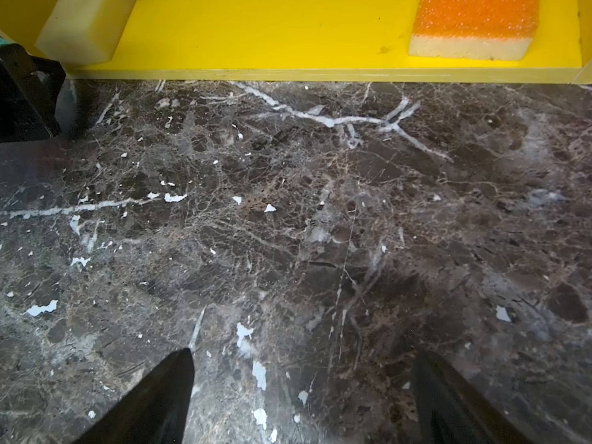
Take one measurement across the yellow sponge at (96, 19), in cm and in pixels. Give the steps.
Real span ≈ 7.7 cm
Edges: (57, 0), (122, 32)
Span in pixels = sqrt((122 - 57)^2 + (32 - 0)^2) = 72 px
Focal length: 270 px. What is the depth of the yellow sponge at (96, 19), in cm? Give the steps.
Depth = focal length * real span / span in pixels = 270 * 7.7 / 72 = 28.9 cm
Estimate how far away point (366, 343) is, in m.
0.15
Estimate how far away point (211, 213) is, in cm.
20.7
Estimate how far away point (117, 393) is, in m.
0.18
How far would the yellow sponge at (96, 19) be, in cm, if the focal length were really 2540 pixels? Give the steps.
Depth = focal length * real span / span in pixels = 2540 * 7.7 / 72 = 271.6 cm
